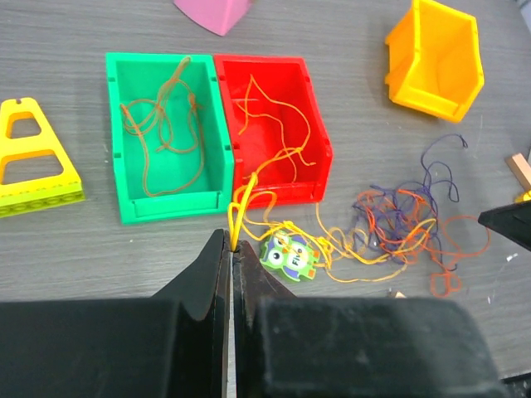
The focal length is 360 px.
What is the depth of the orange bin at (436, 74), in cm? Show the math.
Actual size ≈ 16.4 cm
Edge pixels: (385, 42), (483, 74)
Size in the image = √((483 − 385)² + (74 − 42)²) = 103 px
Depth = focal length × actual size ÷ size in the image = 360 × 16.4 ÷ 103 = 57.3 cm
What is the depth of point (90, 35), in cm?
48.1
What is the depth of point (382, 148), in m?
0.543
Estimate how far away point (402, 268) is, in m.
0.481
